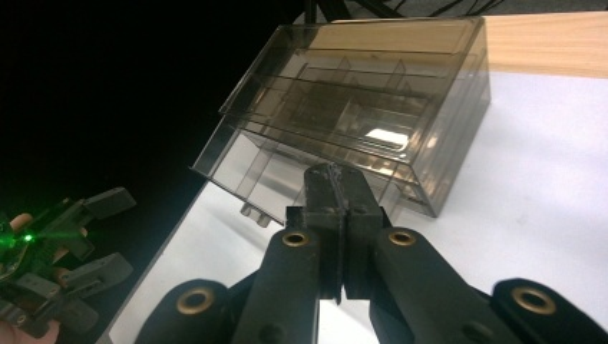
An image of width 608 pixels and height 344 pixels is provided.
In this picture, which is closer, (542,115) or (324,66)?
(542,115)

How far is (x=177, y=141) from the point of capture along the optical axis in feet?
1.846

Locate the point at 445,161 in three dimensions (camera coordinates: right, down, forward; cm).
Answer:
(11.4, -0.8, 25.1)

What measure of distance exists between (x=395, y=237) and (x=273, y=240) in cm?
2.9

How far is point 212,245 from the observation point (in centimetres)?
41.0

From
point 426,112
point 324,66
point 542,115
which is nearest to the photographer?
point 426,112

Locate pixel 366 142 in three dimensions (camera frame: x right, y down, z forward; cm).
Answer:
(4.6, -2.1, 22.9)

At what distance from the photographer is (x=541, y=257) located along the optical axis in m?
0.228

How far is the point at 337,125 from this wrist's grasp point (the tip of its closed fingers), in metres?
0.151

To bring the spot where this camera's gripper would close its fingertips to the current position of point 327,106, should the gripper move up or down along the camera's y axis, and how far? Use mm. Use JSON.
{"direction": "up", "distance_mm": 63}

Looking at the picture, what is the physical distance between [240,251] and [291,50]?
25.4 centimetres

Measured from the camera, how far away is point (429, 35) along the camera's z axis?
262mm

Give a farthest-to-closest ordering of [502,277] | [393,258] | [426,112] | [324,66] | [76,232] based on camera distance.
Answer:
1. [324,66]
2. [76,232]
3. [502,277]
4. [426,112]
5. [393,258]

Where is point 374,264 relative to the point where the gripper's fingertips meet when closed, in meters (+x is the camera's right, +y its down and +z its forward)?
(0.008, 0.016, -0.038)

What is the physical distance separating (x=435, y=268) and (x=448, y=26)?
0.241 metres

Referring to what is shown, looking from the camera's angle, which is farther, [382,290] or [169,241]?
[169,241]

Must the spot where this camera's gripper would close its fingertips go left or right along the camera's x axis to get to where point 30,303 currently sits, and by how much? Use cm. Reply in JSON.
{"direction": "left", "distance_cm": 21.0}

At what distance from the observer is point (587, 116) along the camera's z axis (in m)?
0.252

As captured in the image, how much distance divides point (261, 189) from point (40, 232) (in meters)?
0.230

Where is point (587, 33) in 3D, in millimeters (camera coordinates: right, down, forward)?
(271, -132, 296)

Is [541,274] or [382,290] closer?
[382,290]

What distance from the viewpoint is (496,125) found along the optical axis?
0.941ft

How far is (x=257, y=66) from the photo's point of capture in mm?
354

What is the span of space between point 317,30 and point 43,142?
0.407 metres

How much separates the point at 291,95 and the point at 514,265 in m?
0.240

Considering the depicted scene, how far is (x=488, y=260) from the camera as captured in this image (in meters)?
0.244

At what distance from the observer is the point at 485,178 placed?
0.272 metres
